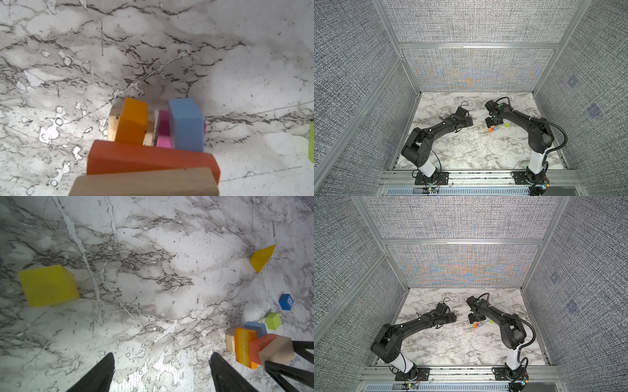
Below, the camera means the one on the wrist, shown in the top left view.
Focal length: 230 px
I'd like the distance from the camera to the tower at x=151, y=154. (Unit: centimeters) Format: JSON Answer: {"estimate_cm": 10.6}
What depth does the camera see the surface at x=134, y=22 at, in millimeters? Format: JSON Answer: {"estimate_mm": 138}
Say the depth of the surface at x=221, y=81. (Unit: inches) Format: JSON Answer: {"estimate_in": 6.0}
